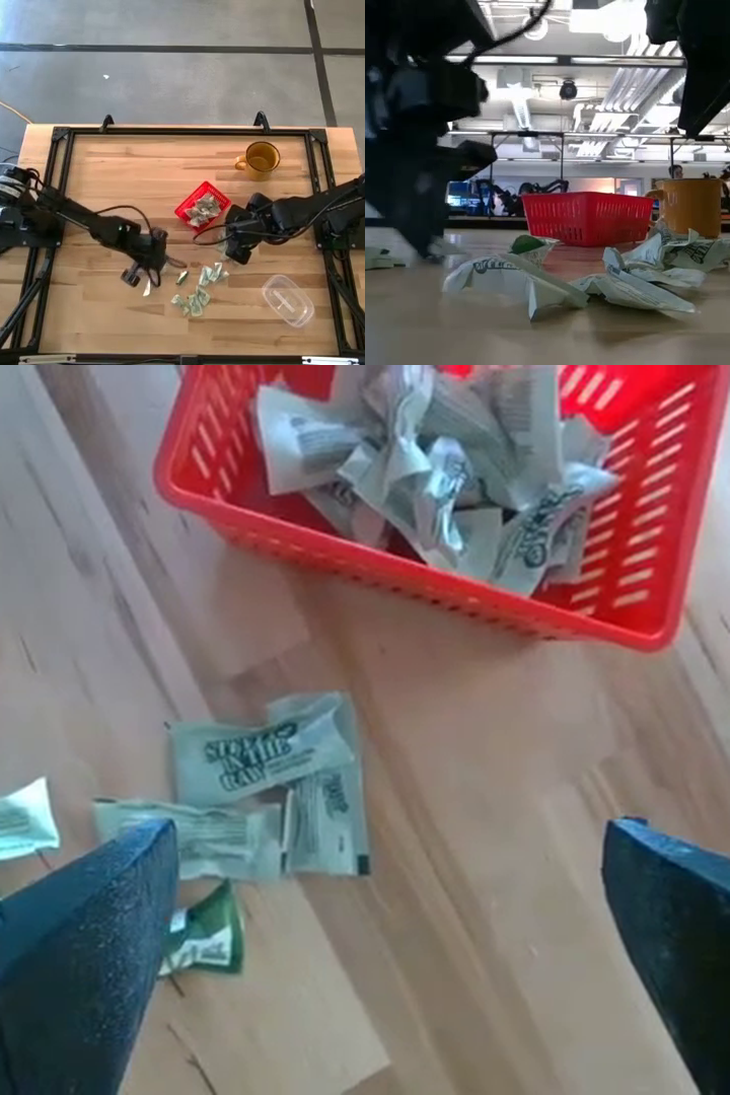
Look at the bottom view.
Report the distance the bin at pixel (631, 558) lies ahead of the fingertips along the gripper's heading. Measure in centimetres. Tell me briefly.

Roughly 12.2 centimeters.

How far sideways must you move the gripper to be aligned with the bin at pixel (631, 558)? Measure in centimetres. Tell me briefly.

Best guess: 8.4 centimeters to the right.

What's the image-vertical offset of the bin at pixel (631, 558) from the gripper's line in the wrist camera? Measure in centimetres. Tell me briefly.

Shift 3.4 centimeters up to line up.

